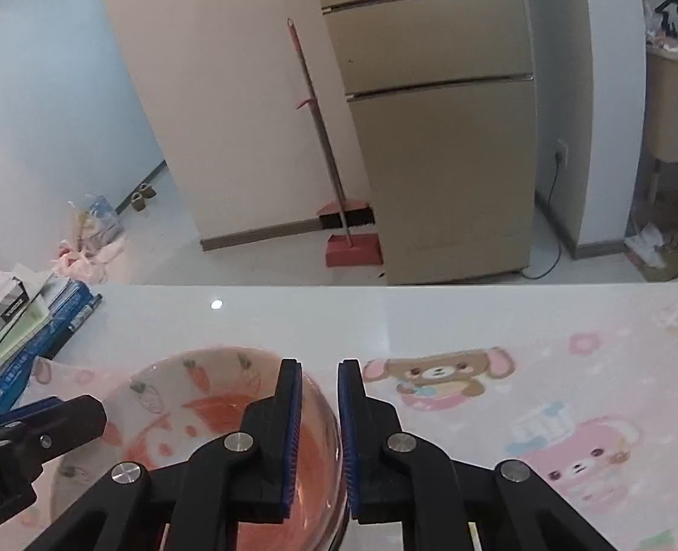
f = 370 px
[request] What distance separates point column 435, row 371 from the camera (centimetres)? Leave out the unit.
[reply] 22.1
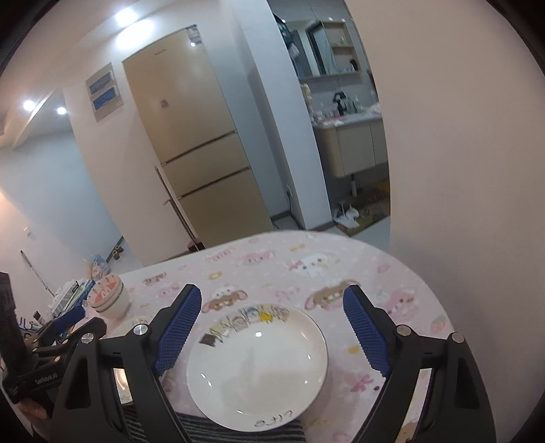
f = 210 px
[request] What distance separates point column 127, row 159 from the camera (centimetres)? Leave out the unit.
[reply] 143.3
